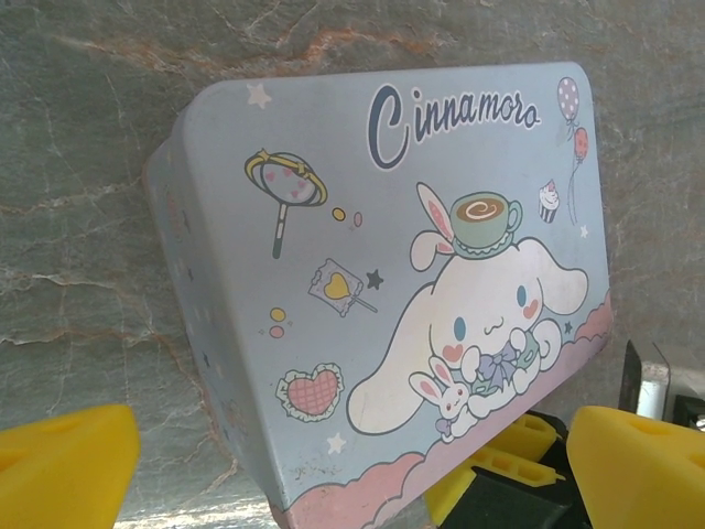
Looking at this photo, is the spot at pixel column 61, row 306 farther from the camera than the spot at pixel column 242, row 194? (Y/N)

Y

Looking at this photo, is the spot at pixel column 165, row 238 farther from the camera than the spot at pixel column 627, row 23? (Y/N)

N

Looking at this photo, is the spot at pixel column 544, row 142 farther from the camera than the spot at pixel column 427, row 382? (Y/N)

Y

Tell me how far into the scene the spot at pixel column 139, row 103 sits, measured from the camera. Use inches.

The camera is separated from the spot at pixel column 139, row 103 by 6.1 in.

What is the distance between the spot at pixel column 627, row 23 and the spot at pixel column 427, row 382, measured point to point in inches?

From the spot at pixel column 627, row 23 to the spot at pixel column 427, row 382 it is 14.9 in.

